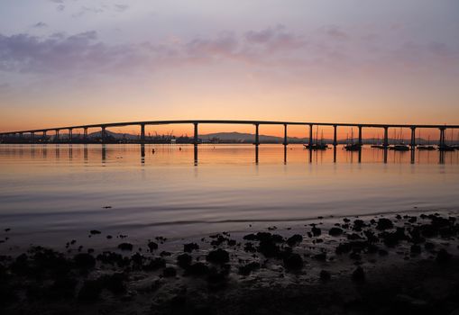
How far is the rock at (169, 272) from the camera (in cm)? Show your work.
Opposite edges: (162, 272), (176, 272)
True span ≈ 35.0 cm
Span in the image = 176 - 162 = 14 px
Focal length ≈ 390 px
Depth = focal length × true span / span in the image = 390 × 35.0 / 14 = 975.0 cm
